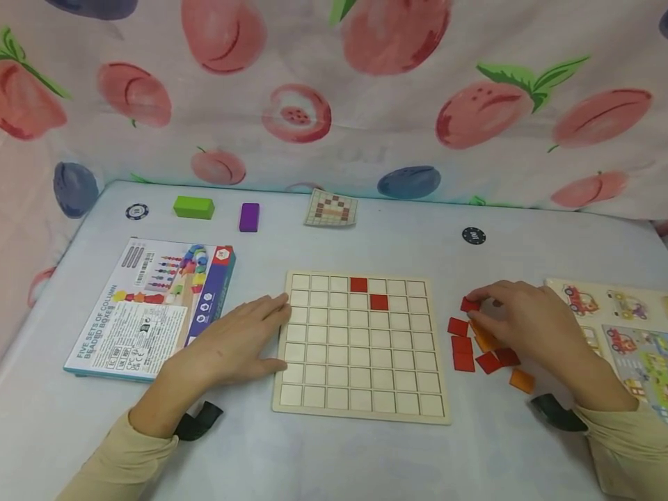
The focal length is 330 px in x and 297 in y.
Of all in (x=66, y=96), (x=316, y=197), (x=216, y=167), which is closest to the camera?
(x=66, y=96)

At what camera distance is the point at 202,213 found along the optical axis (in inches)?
22.31

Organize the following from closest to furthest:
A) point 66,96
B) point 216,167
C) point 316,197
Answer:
point 66,96 < point 216,167 < point 316,197

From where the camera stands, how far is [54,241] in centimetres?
47.4

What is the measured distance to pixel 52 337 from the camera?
43.1cm

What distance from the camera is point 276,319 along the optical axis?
444 mm

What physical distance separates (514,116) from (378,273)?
28.9cm

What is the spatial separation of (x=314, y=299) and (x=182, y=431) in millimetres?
248

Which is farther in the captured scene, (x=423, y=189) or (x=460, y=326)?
(x=423, y=189)

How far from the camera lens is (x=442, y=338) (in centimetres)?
48.8

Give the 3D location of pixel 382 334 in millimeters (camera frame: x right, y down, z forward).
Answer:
(67, 133, 482)

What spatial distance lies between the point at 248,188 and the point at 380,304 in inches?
12.87

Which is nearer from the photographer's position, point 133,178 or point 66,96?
point 66,96

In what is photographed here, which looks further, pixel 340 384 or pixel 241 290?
pixel 241 290

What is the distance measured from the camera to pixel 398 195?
0.625 meters

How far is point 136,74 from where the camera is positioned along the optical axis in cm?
40.3

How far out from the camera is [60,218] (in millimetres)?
478

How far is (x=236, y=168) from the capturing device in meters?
0.559

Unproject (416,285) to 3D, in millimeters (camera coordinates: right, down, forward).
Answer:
(126, 59, 531)

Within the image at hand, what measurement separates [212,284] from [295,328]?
13.8cm

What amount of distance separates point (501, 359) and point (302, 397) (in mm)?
275

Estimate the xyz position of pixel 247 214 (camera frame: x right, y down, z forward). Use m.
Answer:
(-0.152, -0.070, 0.575)

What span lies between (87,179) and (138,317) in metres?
0.317
